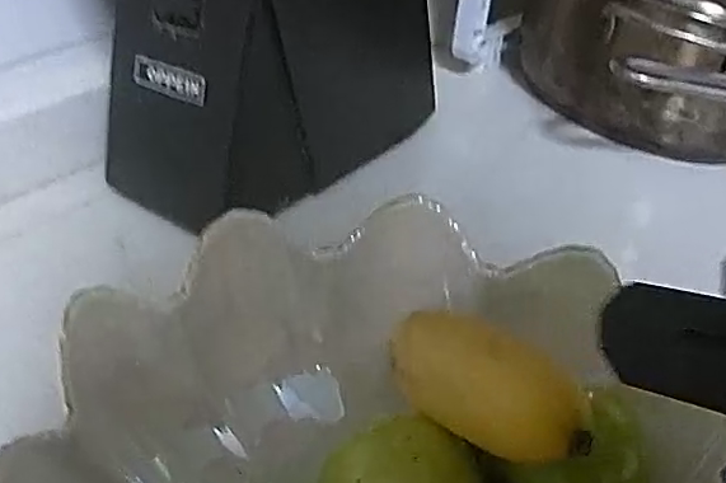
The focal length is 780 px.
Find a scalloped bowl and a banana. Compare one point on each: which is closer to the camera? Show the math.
Scalloped bowl: at (219, 389), depth ≈ 24.2 cm
Banana: at (473, 378), depth ≈ 19.1 cm
Comparison: 19.1 < 24.2
Closer to the camera: banana
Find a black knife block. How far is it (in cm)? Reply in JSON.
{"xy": [304, 69], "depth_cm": 32.0}
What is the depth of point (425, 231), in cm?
25.8
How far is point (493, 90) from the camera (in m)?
0.493
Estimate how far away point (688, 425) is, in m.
0.208
